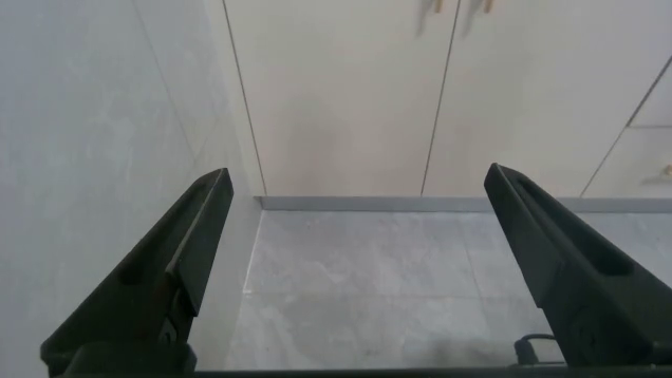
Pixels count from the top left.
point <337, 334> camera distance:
0.742 m.
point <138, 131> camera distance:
0.408 m.
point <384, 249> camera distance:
0.880 m.
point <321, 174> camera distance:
0.825 m.
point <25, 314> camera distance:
0.263 m.
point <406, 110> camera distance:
0.711 m.
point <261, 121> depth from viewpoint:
0.728 m.
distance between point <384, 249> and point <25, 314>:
0.723 m.
